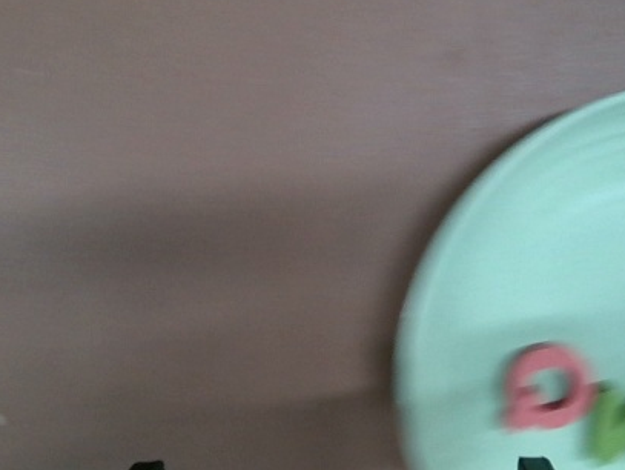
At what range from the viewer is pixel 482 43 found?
20.9cm

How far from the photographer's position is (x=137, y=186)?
0.22 m

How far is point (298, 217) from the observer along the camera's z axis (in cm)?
22.1

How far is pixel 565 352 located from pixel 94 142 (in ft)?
0.62

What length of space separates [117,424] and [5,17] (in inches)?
5.99

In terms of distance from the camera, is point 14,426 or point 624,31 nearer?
point 624,31

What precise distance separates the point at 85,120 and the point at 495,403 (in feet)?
0.60

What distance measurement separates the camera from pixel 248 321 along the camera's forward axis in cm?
22.7

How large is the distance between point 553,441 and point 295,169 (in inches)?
5.61

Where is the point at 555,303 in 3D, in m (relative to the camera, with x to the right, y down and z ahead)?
(0.090, 0.025, 0.212)

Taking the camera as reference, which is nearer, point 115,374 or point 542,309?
point 542,309

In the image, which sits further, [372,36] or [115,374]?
[115,374]

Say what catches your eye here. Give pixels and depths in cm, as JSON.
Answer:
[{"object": "red letter", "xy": [550, 390], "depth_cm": 21.4}]

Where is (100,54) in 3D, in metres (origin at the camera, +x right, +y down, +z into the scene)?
(-0.074, -0.063, 0.220)

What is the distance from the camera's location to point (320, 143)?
0.712ft

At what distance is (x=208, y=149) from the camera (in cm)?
22.1

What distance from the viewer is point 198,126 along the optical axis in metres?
0.22

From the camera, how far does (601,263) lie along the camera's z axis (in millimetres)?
210
